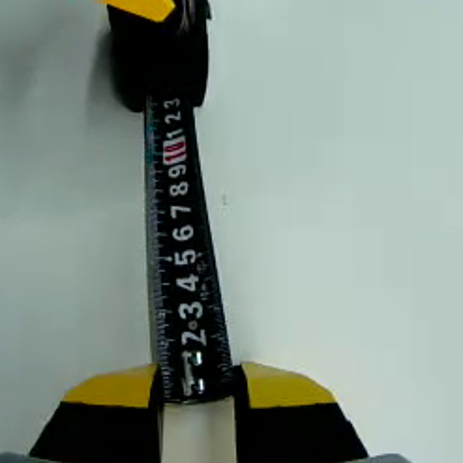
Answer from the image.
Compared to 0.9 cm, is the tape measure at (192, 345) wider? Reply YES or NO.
YES

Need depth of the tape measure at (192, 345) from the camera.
It's roughly 11.7 cm from the lens.

